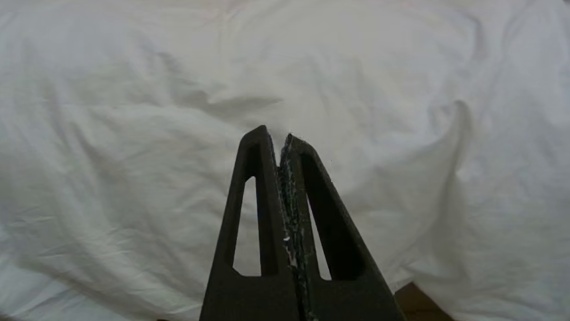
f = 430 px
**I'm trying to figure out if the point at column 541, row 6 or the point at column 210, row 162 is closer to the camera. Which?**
the point at column 210, row 162

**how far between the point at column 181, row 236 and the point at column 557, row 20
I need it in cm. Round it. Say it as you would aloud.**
fifty-five centimetres

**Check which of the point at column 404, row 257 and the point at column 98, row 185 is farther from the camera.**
the point at column 404, row 257

